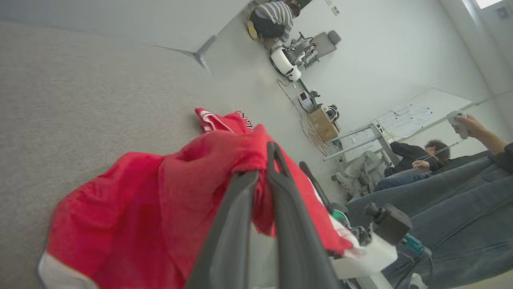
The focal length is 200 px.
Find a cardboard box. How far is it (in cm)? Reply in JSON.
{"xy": [326, 129], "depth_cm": 274.1}
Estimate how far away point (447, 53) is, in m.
2.67
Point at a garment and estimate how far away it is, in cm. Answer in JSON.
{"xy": [275, 10], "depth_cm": 220.4}
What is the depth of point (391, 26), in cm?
265.0
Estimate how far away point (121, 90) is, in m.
0.27
